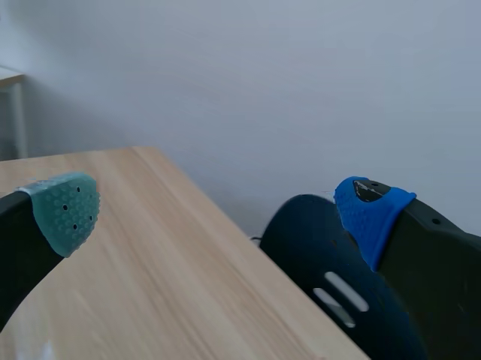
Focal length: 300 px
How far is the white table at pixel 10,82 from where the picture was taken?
about 105.4cm

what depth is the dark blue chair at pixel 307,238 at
about 66.8cm

